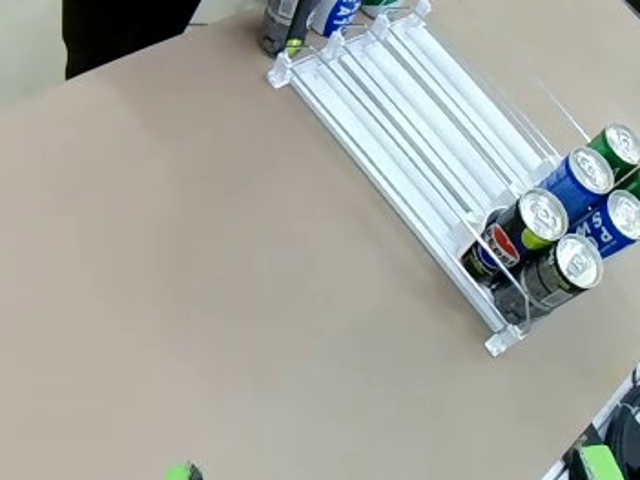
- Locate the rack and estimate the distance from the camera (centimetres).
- (394, 86), 74 centimetres
